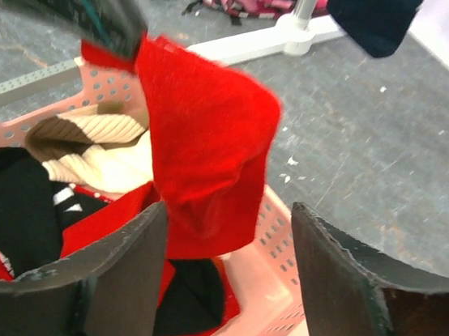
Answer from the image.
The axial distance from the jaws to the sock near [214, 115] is three centimetres.
